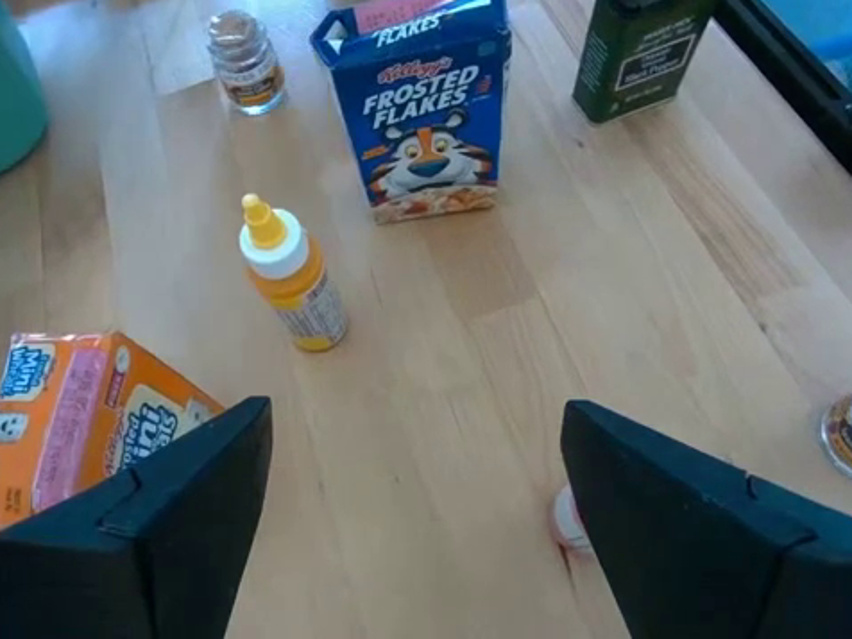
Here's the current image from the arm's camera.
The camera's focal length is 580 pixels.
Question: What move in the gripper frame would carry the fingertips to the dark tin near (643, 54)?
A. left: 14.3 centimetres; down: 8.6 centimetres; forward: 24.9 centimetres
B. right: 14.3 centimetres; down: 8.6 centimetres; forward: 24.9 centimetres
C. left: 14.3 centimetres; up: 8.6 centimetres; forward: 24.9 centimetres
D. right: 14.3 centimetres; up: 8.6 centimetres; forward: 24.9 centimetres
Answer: D.

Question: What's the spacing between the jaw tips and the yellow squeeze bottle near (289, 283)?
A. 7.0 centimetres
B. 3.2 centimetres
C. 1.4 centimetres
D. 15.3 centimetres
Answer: D.

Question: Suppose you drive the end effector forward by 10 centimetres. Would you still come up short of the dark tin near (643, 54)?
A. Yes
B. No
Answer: A.

